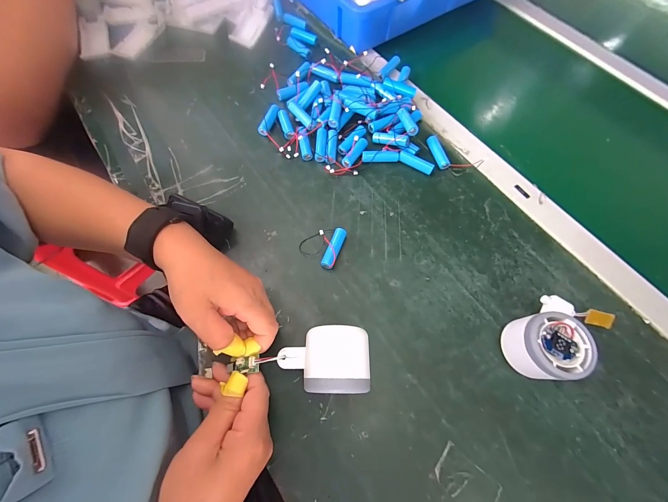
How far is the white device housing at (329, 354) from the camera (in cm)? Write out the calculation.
Edge pixels: (276, 359), (369, 359)
True size ≈ 8.7 cm
Size in pixels = 369 - 276 = 93 px
Focal length ≈ 280 px
Distance = focal length * true size / size in pixels = 280 * 8.7 / 93 = 26.2 cm
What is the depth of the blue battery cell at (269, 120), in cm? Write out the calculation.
Edge pixels: (276, 104), (261, 135)
True size ≈ 4.9 cm
Size in pixels = sqrt((276 - 261)^2 + (135 - 104)^2) = 34 px
Distance = focal length * true size / size in pixels = 280 * 4.9 / 34 = 40.4 cm
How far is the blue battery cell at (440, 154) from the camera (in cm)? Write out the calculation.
Edge pixels: (430, 136), (446, 169)
True size ≈ 5.1 cm
Size in pixels = sqrt((446 - 430)^2 + (169 - 136)^2) = 37 px
Distance = focal length * true size / size in pixels = 280 * 5.1 / 37 = 38.6 cm
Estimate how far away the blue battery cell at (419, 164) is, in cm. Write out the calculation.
Edge pixels: (399, 153), (433, 170)
True size ≈ 5.2 cm
Size in pixels = sqrt((433 - 399)^2 + (170 - 153)^2) = 38 px
Distance = focal length * true size / size in pixels = 280 * 5.2 / 38 = 38.3 cm
